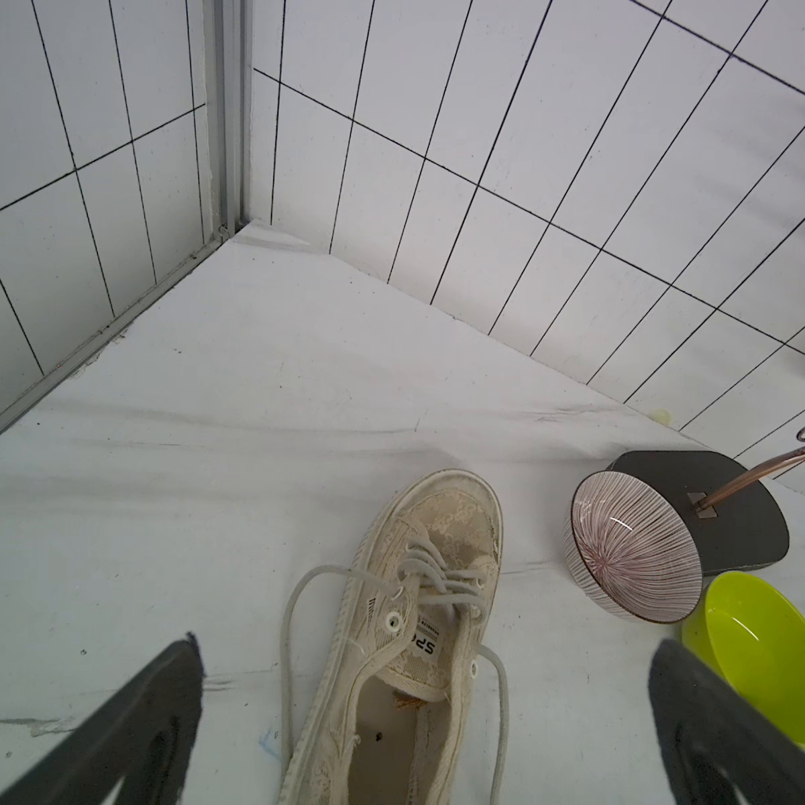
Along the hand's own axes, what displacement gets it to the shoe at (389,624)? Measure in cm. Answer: Left by 1 cm, down by 11 cm, forward by 10 cm.
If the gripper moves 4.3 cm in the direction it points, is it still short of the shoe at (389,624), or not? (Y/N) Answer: Y.
